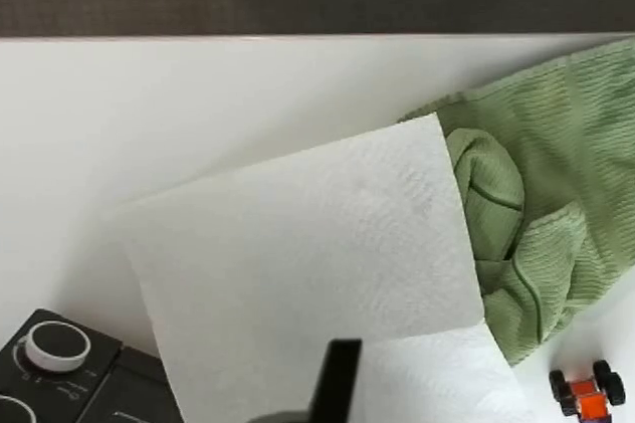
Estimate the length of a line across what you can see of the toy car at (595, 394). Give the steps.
Actual span: about 5.3 cm
Edges: (558, 403), (623, 389)
Span in the image = sqrt((623 - 558)^2 + (403 - 389)^2) = 66 px
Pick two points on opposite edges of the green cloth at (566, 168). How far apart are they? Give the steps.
Actual span: about 17.7 cm
Edges: (528, 69), (611, 285)
Span in the image = sqrt((611 - 528)^2 + (285 - 69)^2) = 231 px
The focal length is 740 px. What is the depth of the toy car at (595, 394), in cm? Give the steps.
Depth = focal length * actual span / span in the image = 740 * 5.3 / 66 = 59.4 cm
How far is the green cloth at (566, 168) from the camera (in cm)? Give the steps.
Depth = focal length * actual span / span in the image = 740 * 17.7 / 231 = 56.7 cm
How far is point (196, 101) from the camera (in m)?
0.56
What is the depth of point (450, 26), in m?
1.34
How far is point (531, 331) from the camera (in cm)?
56.3
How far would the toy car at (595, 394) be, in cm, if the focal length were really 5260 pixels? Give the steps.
Depth = focal length * actual span / span in the image = 5260 * 5.3 / 66 = 422.4 cm
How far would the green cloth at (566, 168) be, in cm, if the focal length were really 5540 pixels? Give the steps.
Depth = focal length * actual span / span in the image = 5540 * 17.7 / 231 = 424.5 cm
